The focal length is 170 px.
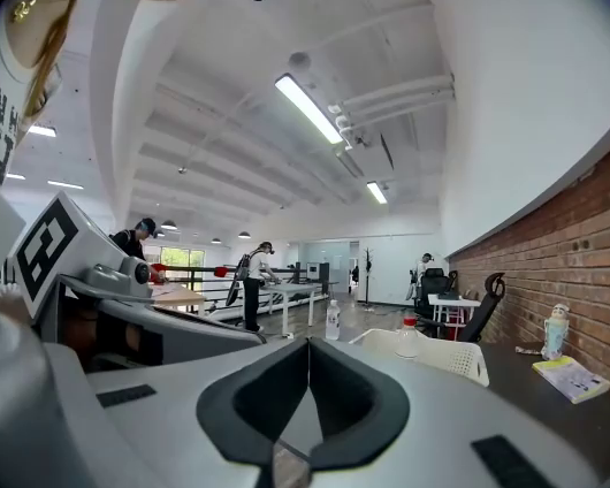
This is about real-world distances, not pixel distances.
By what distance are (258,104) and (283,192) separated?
3.650 meters

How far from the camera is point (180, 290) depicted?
179.3 cm

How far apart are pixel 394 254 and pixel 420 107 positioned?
406.8 cm

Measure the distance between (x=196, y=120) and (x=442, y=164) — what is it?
463.4 centimetres

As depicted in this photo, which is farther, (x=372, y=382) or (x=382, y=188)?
(x=382, y=188)

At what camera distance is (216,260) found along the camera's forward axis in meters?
5.842

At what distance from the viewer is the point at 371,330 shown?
0.549 metres

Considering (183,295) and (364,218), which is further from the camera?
(364,218)

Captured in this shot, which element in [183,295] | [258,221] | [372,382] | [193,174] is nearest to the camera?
[372,382]

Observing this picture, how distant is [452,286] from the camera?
2.759 meters

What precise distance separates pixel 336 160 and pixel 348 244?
9.299ft

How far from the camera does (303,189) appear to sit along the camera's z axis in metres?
5.550

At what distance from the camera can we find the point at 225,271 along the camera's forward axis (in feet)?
9.858

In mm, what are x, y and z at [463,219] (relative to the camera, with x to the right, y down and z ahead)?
(2049, -349, 1772)

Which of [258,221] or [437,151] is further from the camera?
[258,221]

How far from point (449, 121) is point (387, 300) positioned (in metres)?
4.496

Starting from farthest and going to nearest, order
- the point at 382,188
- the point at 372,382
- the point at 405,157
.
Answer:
the point at 382,188, the point at 405,157, the point at 372,382

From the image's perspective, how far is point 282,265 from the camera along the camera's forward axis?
5.843 metres

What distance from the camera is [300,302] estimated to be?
493.0 centimetres

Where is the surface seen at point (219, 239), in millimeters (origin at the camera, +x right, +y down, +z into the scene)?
(-3078, -164, 5901)

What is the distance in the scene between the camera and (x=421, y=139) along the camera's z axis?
7.376 ft

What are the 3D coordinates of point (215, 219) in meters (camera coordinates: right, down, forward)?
(-3.391, -0.962, 6.209)

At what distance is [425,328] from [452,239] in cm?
163.3
